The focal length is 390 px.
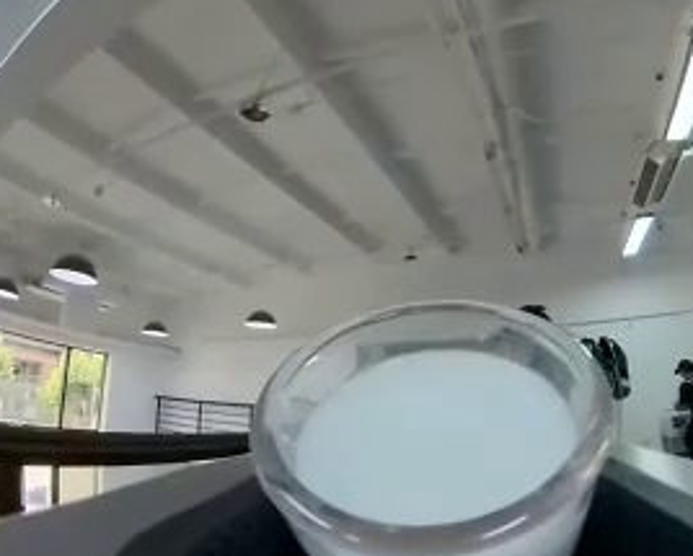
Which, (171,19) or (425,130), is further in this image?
(425,130)

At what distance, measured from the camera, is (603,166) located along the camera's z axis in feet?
11.536

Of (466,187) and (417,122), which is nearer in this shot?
(417,122)

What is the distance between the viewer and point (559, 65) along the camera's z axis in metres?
2.427

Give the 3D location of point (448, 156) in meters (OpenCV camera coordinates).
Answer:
(1.091, -1.348, 4.056)

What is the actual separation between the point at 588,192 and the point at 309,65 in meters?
3.502

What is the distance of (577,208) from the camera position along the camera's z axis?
4.436 meters

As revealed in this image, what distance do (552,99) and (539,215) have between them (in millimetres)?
2306

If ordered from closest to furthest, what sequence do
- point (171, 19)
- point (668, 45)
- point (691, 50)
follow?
1. point (691, 50)
2. point (668, 45)
3. point (171, 19)

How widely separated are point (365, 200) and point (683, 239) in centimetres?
488.1

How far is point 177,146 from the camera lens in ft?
14.216

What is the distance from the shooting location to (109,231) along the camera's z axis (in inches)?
224.29

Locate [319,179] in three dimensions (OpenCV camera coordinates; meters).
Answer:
(-0.366, -1.243, 4.934)

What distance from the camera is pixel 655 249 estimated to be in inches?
191.73

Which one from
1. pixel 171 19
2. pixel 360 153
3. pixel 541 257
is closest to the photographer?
pixel 171 19

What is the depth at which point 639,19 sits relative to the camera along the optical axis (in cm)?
182.7

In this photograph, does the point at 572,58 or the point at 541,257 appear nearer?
the point at 572,58

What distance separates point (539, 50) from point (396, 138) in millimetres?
1786

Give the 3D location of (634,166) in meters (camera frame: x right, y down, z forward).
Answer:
(3.067, -1.212, 3.364)

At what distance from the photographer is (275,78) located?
3.264 m

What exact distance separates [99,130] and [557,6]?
183.57 inches

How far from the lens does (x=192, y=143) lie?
4267mm

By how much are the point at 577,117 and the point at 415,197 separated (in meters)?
2.276
